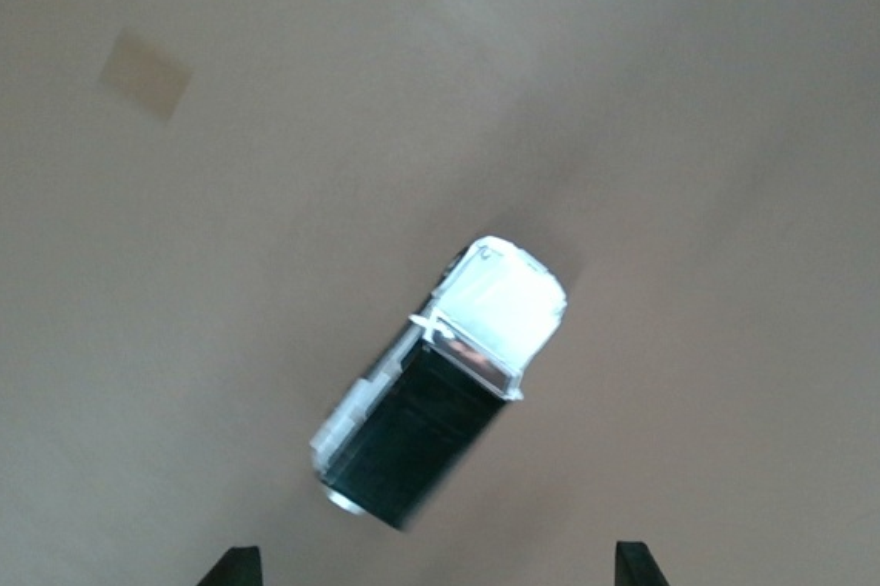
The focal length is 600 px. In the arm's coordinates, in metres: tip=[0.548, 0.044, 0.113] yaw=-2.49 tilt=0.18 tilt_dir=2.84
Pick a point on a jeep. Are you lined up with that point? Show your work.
Jeep: at (436, 403)
Where the gripper would land: (432, 438)
Error right in the picture ≈ 0.002 m
Error up in the picture ≈ 0.015 m
Picture right, in the arm's axes = (cos(yaw), sin(yaw)) = (cos(-2.49), sin(-2.49)) = (-0.795, -0.606)
Picture up, in the arm's axes = (-sin(yaw), cos(yaw)) = (0.606, -0.795)
Move = error right × picture right + error up × picture up = 0.002 × (-0.795, -0.606) + 0.015 × (0.606, -0.795) = (0.007, -0.013) m
New position = tip + move = (0.548, 0.044) + (0.007, -0.013) = (0.555, 0.031) m
Length of the move = √(0.007² + (-0.013)²) = 0.015 m
Lined up (within 0.02 m)? 0.015 < 0.02, so yes
